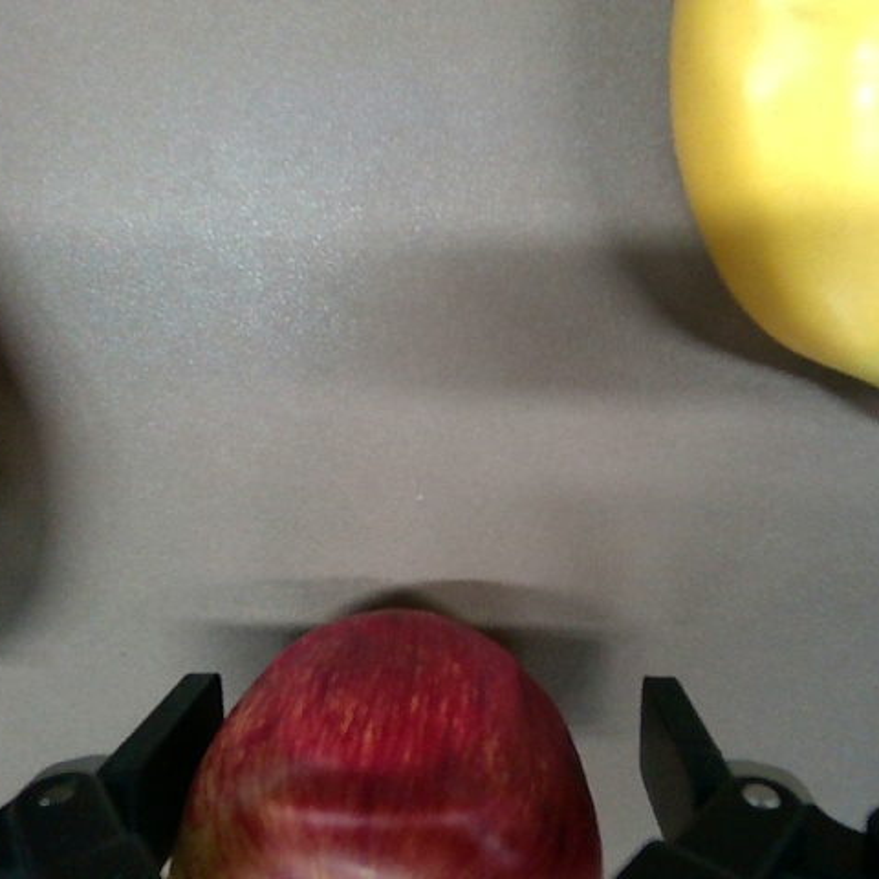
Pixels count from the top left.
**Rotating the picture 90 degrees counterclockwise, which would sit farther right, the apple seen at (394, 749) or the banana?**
the apple

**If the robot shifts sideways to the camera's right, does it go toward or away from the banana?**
toward

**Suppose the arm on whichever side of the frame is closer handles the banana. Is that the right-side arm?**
yes

